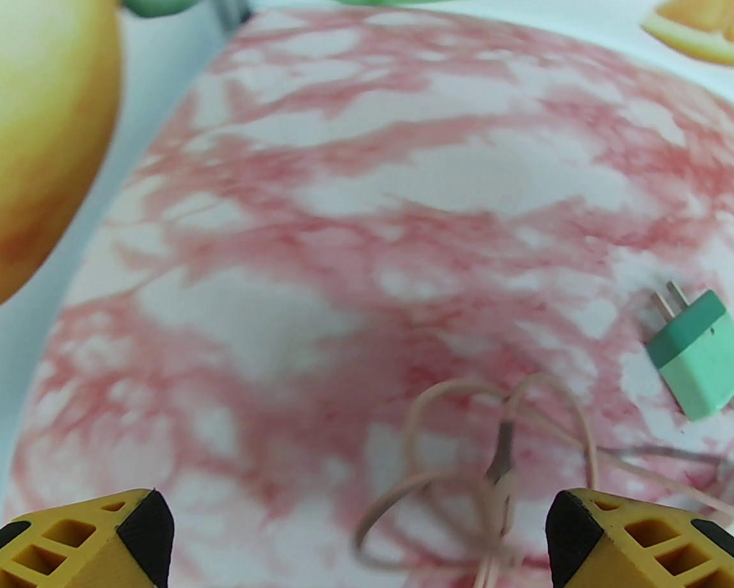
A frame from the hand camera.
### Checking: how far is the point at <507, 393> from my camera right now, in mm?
166 mm, roughly.

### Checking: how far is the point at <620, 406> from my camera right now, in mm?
156 mm, roughly.

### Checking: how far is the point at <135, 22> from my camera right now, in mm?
256 mm, roughly.

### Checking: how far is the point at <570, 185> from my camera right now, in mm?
205 mm, roughly.

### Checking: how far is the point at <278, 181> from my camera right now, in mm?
223 mm, roughly.

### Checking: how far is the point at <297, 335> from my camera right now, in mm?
185 mm, roughly.

